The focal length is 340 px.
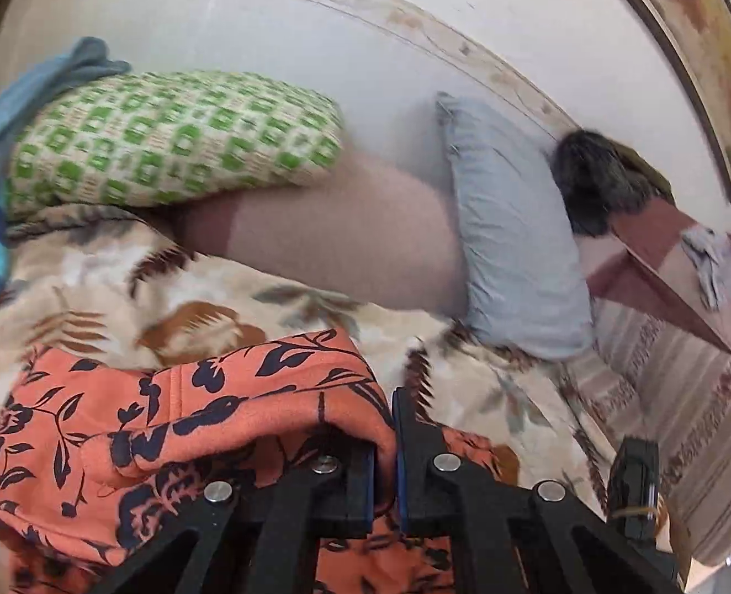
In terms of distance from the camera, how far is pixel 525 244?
55.7 centimetres

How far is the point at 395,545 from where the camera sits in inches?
8.87

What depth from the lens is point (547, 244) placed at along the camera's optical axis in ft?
1.99

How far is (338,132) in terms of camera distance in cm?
46.4

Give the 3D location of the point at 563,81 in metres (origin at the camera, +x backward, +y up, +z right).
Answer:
(-0.703, 0.631, 0.559)

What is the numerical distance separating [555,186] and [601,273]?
257 millimetres

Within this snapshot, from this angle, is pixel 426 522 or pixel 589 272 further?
pixel 589 272

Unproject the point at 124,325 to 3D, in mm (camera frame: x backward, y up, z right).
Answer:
(-282, -26, -248)

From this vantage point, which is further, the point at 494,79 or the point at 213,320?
the point at 494,79

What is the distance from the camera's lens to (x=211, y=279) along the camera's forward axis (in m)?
0.42

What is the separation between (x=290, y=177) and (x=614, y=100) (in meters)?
1.08

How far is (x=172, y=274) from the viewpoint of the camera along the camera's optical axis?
39.2cm

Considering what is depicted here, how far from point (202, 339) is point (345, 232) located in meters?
0.29

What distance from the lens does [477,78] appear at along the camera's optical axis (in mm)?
687

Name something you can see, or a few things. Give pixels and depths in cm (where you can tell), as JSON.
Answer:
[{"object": "green-and-white checked pillow", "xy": [176, 138], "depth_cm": 34.4}, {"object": "grey pillow", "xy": [511, 239], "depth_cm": 53.9}, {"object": "pinkish bolster", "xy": [337, 227], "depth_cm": 53.1}, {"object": "striped sheet", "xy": [712, 428]}, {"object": "cream leaf-patterned blanket", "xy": [104, 285], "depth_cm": 31.0}]

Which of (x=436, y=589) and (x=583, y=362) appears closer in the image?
(x=436, y=589)

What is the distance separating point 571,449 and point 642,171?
0.78 metres

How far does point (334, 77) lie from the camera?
0.64 metres
